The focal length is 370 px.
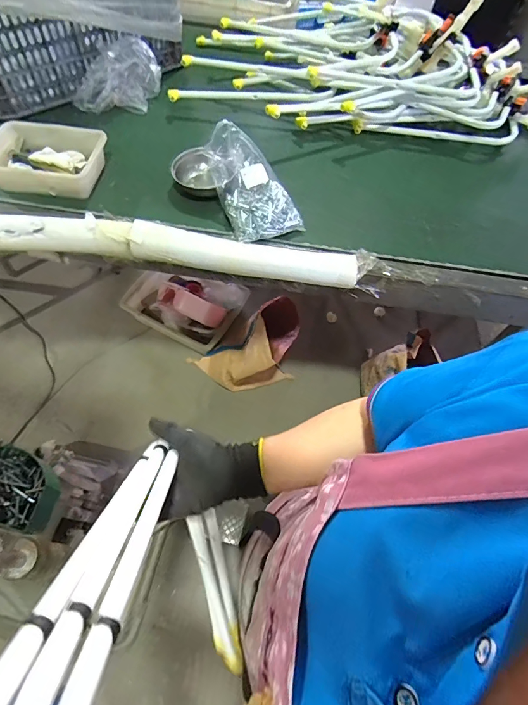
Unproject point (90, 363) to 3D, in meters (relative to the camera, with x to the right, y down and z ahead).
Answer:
(-0.710, 0.039, 1.545)

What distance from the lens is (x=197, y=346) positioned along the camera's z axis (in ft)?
5.403

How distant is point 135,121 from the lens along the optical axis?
104.4 cm

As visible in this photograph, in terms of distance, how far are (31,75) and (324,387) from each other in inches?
56.89

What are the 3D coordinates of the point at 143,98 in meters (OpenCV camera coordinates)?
(-0.349, -0.738, 1.051)

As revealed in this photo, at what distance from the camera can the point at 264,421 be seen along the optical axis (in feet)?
5.463

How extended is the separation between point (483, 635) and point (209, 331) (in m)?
1.525

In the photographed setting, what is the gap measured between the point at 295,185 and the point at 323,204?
0.306 ft

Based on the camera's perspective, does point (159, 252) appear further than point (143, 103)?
No

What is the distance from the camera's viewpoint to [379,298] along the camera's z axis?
85.6 cm

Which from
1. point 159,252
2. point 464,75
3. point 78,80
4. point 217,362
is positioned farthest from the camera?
point 217,362

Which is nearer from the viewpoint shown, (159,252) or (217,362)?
(159,252)

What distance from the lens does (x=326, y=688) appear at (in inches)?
8.06

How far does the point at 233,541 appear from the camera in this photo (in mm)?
1170

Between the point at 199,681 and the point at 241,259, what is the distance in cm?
122.2

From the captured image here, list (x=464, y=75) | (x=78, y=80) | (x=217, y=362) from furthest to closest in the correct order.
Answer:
(x=217, y=362) → (x=464, y=75) → (x=78, y=80)

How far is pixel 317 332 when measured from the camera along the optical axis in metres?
1.864

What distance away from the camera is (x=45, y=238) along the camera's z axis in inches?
30.83

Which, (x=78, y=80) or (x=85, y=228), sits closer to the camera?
(x=85, y=228)

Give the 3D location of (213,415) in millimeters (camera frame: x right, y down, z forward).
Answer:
(-213, 261, 1604)

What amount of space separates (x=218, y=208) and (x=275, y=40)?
26.28 inches

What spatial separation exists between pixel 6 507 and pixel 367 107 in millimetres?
1251

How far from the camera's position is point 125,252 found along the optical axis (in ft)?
2.631
